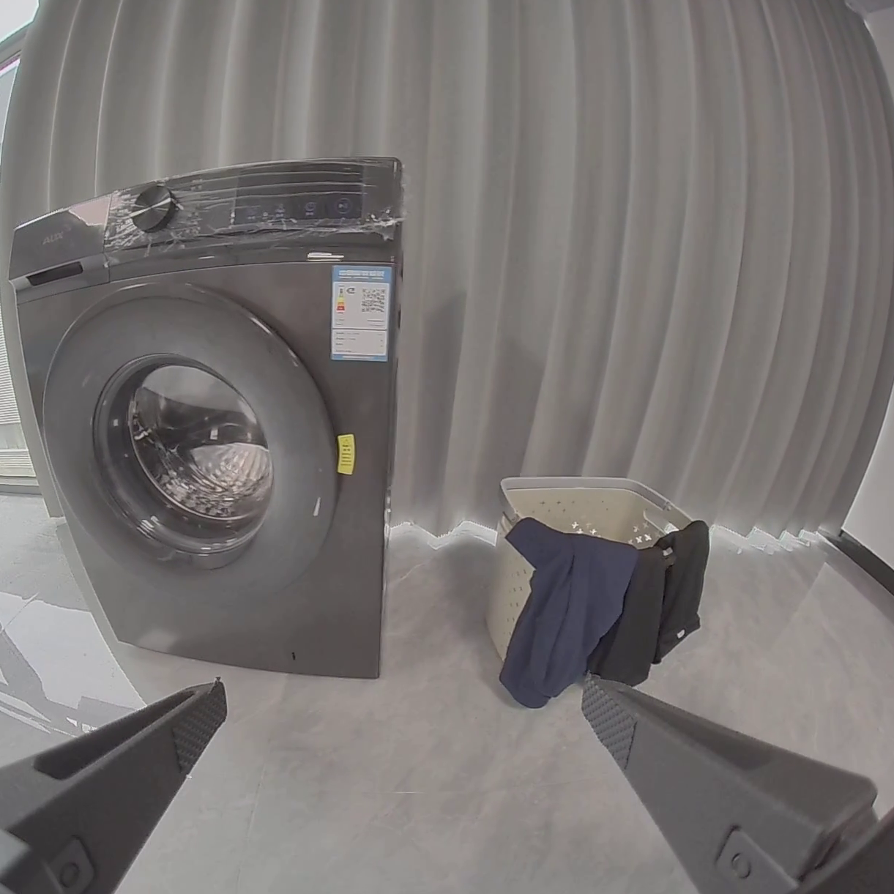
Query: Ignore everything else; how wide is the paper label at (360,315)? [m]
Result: 0.069
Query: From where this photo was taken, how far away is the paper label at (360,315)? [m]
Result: 0.416
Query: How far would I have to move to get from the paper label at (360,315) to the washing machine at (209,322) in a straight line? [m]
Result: 0.191
